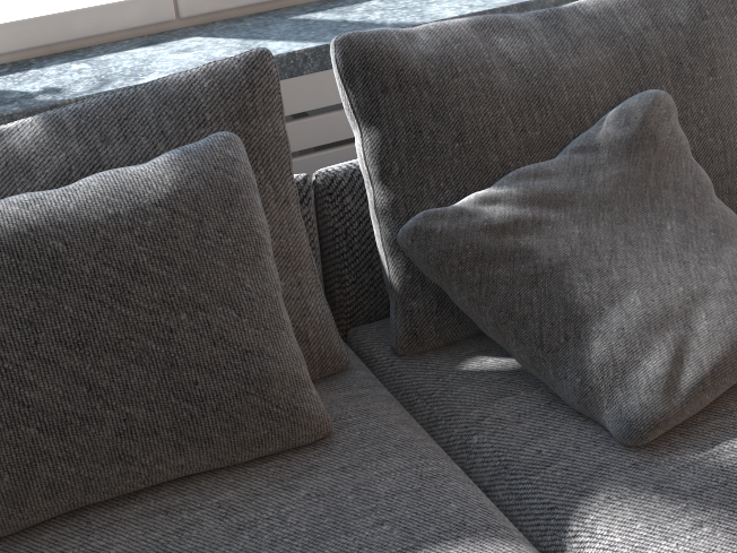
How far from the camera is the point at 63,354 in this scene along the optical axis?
120 cm

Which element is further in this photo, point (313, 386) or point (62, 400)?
point (313, 386)

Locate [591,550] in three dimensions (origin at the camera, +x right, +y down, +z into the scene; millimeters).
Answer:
(262, 323, 1191)

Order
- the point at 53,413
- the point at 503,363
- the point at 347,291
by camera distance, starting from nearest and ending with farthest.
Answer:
the point at 53,413 → the point at 503,363 → the point at 347,291

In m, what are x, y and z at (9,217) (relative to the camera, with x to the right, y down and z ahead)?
(-0.45, -0.07, 1.22)

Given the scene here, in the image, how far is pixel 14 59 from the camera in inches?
72.8

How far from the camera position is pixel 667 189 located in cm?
154

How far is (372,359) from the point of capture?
163 centimetres

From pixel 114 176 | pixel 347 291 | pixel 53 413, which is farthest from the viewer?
pixel 347 291

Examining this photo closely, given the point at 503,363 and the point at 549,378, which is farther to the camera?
the point at 503,363

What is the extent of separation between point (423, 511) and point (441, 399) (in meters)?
0.27

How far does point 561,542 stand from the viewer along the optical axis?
1222 millimetres

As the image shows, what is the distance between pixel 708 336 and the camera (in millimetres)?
1376

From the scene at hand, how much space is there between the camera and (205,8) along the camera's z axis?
1.96 metres

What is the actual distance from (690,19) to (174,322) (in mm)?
1015

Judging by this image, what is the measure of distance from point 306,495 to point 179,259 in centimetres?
34

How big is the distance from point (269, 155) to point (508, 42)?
432mm

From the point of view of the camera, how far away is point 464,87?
5.06 ft

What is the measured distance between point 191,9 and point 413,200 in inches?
28.0

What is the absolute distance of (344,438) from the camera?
4.51 ft

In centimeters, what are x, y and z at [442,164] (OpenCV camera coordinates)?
(11, -17, 154)

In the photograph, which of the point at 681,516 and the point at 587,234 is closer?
the point at 681,516

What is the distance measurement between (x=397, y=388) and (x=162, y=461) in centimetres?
43
